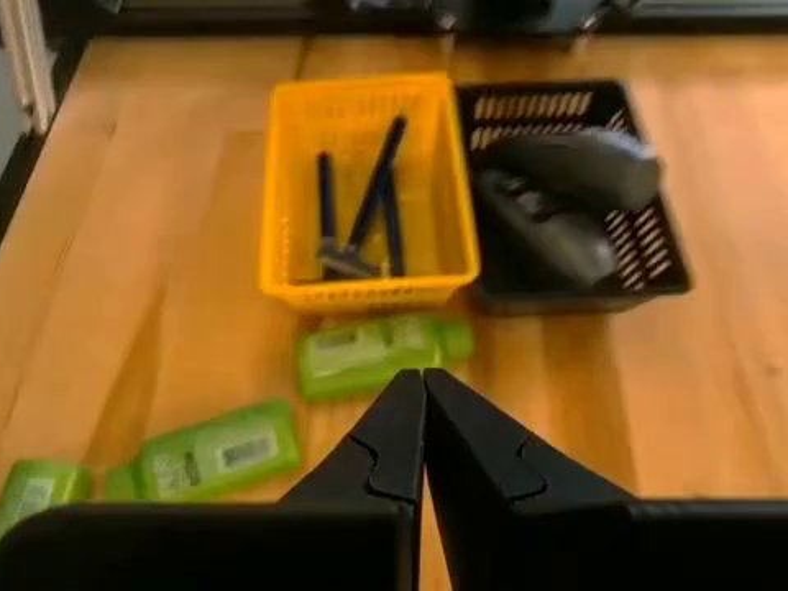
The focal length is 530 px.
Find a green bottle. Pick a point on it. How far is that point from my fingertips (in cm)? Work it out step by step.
Where the fingertips would meet: at (430, 385), depth ~ 10.9 cm
Green bottle: at (352, 355), depth ~ 28.9 cm
Ahead = object depth - fingertip depth = 28.9 - 10.9 = 18.0 cm
Right of the fingertips ~ -2.5 cm
Down from the fingertips ~ 1.4 cm
Distance = sqrt(ahead**2 + right**2 + down**2) = sqrt(18.0**2 + (-2.5)**2 + 1.4**2) = 18.2 cm
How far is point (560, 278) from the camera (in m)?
0.294
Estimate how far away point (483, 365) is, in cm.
31.0
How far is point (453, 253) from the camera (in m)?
0.306
